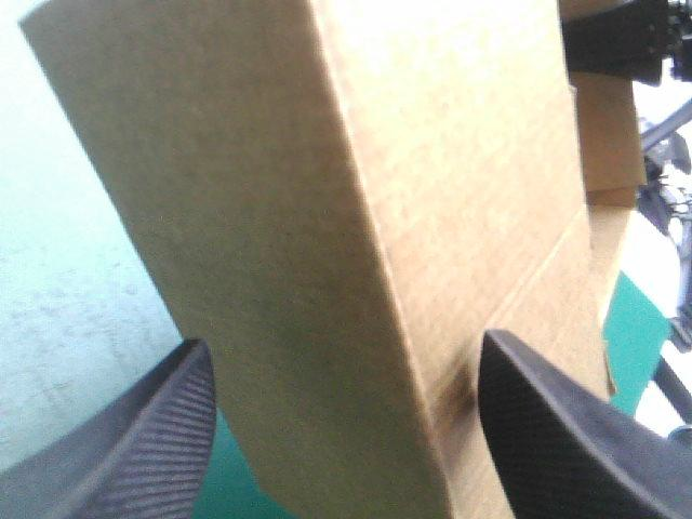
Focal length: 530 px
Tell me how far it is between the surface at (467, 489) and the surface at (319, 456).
48 mm
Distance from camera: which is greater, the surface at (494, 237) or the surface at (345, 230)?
the surface at (494, 237)
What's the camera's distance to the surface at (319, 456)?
162 mm
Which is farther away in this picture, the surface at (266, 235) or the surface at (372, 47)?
the surface at (266, 235)
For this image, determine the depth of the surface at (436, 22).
111 mm
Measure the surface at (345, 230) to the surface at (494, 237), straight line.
54 mm
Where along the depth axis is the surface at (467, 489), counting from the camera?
132 mm
